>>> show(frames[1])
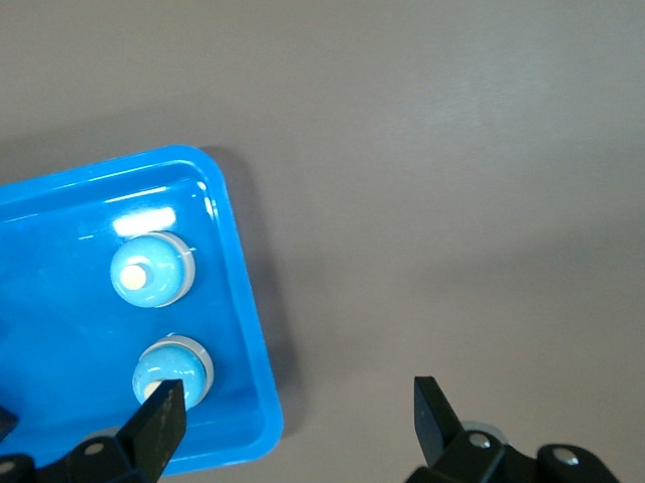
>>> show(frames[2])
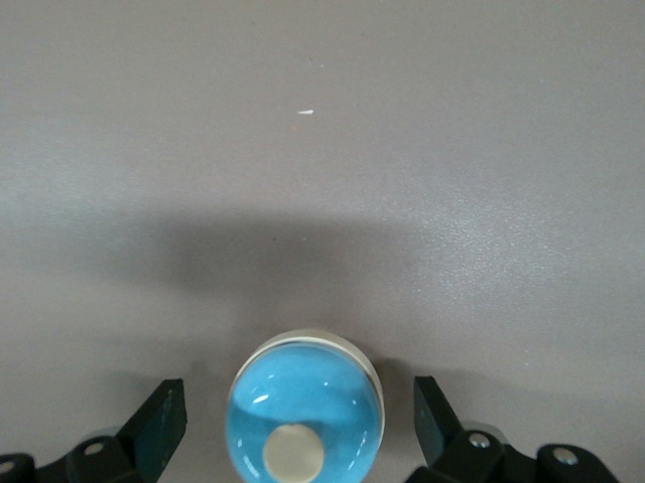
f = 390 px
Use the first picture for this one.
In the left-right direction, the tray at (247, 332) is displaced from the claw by 4.9 cm to the left.
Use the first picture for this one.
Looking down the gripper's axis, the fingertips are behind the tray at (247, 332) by 14.4 cm.
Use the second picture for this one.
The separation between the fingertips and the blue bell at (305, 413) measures 3.1 cm.
